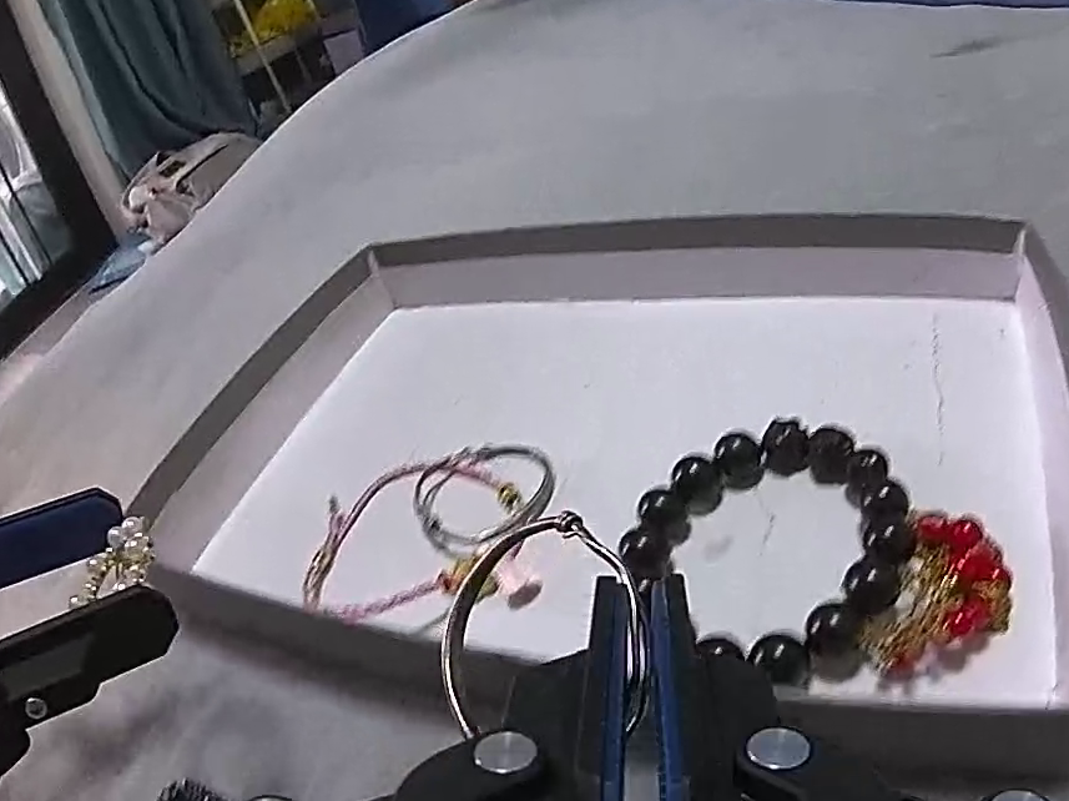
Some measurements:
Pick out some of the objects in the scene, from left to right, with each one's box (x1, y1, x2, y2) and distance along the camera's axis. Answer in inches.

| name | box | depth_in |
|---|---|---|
| pink string bracelet | [302, 458, 541, 623] | 8.4 |
| black bead necklace | [620, 419, 917, 685] | 6.7 |

